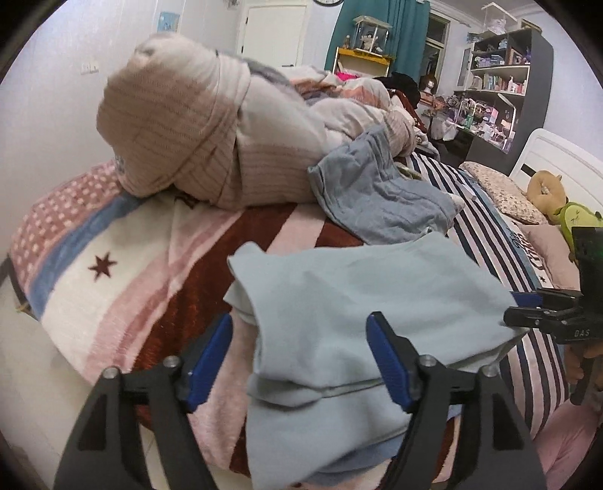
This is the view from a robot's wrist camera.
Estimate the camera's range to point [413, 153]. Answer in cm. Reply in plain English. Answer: The camera is separated from point [413, 153] by 109.1 centimetres.
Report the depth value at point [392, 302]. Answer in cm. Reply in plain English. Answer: In this image, the depth of point [392, 302] is roughly 19.6 centimetres.
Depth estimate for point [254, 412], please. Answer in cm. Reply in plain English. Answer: From the viewpoint of this photo, point [254, 412] is 10.9 centimetres away.
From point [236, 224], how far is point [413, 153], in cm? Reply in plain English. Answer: A string stretched from point [236, 224] to point [413, 153] would measure 116.4 centimetres.
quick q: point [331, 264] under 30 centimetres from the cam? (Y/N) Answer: Y
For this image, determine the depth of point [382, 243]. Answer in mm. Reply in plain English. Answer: From the viewpoint of this photo, point [382, 243] is 366 millimetres away.
